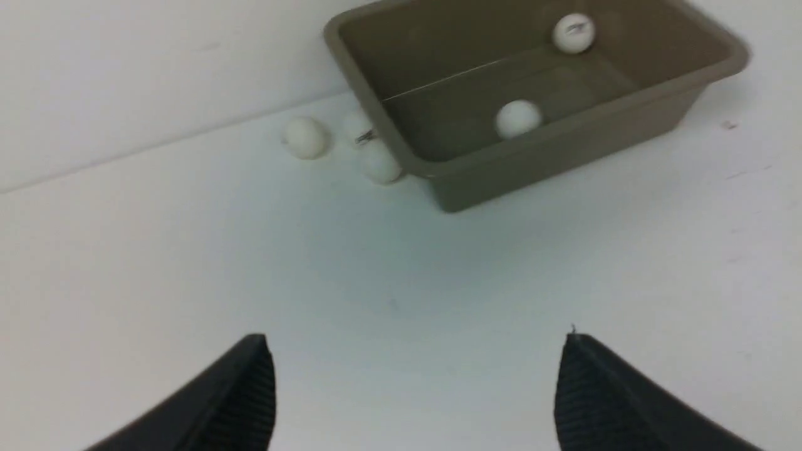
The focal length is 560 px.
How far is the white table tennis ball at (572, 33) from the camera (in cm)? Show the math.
Real size ≈ 4.3 cm
Opposite edges: (553, 33), (595, 33)
Size in pixels = 595 − 553 = 42 px
Depth = focal length × real size / size in pixels = 560 × 4.3 / 42 = 57.3 cm
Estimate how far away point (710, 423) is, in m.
0.08
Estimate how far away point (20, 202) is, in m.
0.51
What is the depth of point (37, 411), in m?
0.39
